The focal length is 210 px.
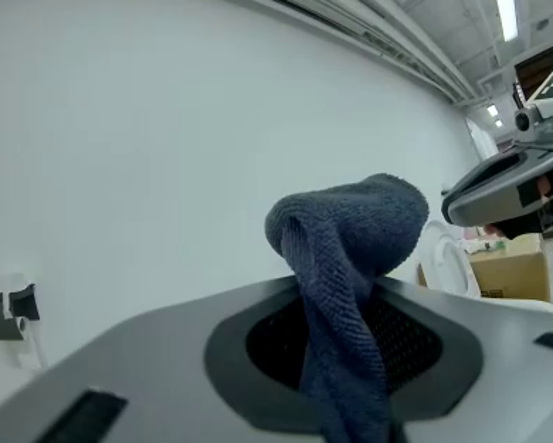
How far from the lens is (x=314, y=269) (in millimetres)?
78

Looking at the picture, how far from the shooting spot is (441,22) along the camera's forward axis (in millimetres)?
1214

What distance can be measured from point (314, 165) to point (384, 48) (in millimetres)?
1736

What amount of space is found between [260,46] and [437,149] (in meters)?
2.121

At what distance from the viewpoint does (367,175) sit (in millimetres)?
1218

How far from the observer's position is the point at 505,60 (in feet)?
4.892

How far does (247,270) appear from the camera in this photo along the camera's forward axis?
83.1 centimetres

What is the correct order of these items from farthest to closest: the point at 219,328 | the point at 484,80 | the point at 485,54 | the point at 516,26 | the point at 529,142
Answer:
the point at 484,80, the point at 485,54, the point at 516,26, the point at 529,142, the point at 219,328

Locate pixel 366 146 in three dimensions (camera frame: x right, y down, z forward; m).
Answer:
(0.577, -0.479, 1.247)

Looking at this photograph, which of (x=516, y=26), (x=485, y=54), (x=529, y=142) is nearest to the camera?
(x=529, y=142)

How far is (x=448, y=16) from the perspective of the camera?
43.68 inches

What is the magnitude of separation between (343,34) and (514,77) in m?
4.107

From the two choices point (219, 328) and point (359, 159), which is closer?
point (219, 328)

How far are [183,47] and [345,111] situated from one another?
3.260ft

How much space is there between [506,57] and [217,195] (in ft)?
14.603

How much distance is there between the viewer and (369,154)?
125.8 cm

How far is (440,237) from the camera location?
92.6 cm

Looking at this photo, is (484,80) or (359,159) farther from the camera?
(484,80)

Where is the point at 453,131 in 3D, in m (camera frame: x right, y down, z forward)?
(2.653, -1.295, 2.328)

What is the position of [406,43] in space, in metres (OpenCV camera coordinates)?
(1.110, -1.609, 1.265)

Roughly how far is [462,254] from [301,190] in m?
0.995

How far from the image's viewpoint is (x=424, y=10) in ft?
3.710

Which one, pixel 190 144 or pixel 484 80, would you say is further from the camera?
pixel 484 80
